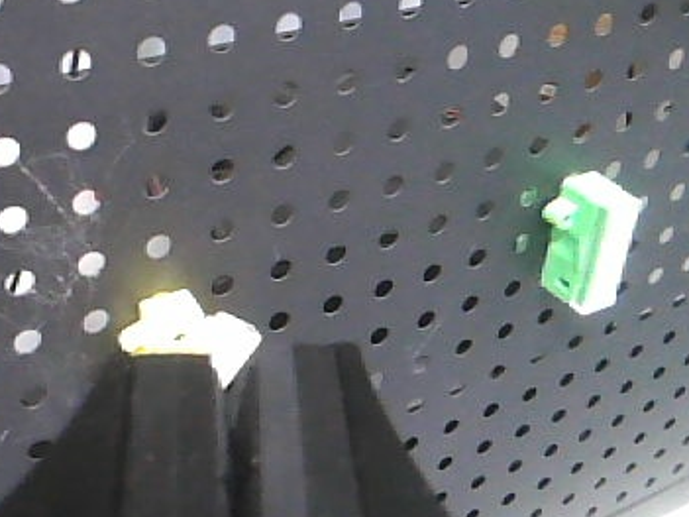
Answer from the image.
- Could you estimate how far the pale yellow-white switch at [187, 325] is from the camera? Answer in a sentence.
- The pale yellow-white switch at [187, 325] lies at roughly 21.8cm from the camera.
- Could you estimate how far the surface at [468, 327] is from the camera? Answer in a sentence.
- The surface at [468, 327] lies at roughly 29.0cm from the camera.
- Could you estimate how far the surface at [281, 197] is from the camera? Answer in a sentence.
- The surface at [281, 197] lies at roughly 22.7cm from the camera.
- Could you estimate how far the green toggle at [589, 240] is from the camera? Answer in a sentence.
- The green toggle at [589, 240] lies at roughly 26.7cm from the camera.
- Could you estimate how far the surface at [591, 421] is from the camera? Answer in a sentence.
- The surface at [591, 421] lies at roughly 35.6cm from the camera.
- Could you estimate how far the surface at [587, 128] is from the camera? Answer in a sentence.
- The surface at [587, 128] lies at roughly 27.7cm from the camera.
